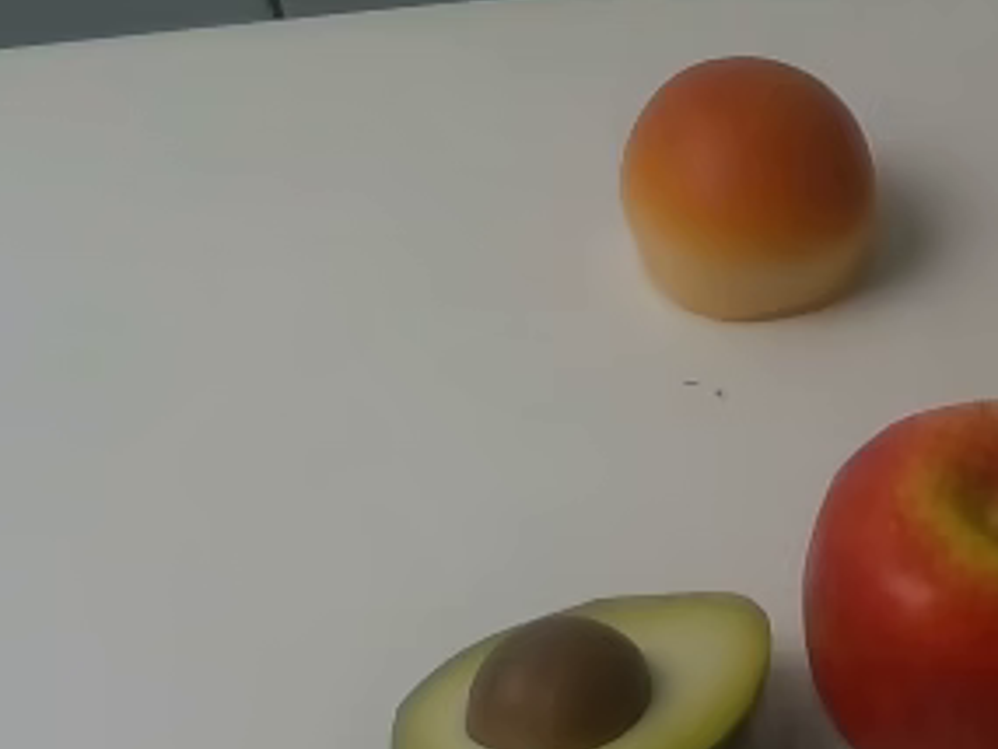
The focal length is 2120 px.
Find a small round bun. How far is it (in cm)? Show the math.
Location: (751, 187)
Opposite edges: (749, 61), (749, 316)
Apparent span = 316 - 61 = 255 px
Actual span ≈ 6.5 cm
Distance from the camera = focal length * actual span / apparent span = 2120 * 6.5 / 255 = 54.0 cm
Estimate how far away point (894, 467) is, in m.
0.44
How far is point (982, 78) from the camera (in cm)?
63.6
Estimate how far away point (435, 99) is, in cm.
63.3
